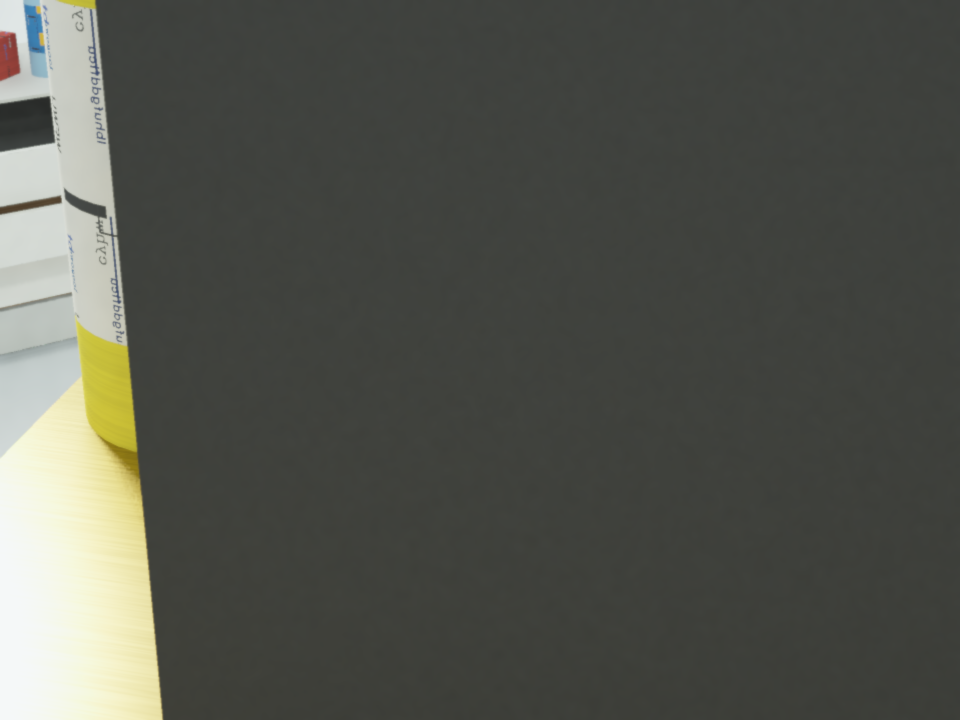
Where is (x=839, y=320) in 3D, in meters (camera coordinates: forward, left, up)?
(0.293, -0.069, 0.008)

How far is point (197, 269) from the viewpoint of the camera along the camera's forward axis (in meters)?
0.319

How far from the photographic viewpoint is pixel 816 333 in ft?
0.967

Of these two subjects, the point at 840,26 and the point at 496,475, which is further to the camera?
the point at 496,475

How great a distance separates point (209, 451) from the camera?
1.112ft

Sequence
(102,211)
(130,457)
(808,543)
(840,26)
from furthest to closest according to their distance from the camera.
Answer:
1. (130,457)
2. (102,211)
3. (808,543)
4. (840,26)

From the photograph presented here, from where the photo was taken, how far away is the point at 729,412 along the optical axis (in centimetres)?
30.6

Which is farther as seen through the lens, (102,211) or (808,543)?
(102,211)

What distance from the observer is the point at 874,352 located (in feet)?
0.964

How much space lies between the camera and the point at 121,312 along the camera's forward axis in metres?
0.492

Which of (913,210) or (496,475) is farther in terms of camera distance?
(496,475)

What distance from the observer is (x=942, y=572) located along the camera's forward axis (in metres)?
0.312

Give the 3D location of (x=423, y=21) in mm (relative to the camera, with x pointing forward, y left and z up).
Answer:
(284, 11, 63)

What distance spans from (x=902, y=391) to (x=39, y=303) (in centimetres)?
233.8

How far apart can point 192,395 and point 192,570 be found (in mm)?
47

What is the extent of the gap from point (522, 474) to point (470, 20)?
0.097 m

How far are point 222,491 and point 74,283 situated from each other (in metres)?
0.188

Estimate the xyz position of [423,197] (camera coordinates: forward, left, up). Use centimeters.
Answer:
(30.0, 1.1, 3.2)

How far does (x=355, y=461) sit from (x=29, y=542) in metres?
0.177

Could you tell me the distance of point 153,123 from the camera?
1.005ft

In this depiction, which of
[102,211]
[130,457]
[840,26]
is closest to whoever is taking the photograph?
[840,26]

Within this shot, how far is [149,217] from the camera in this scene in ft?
1.037

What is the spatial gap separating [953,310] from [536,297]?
8.0 cm
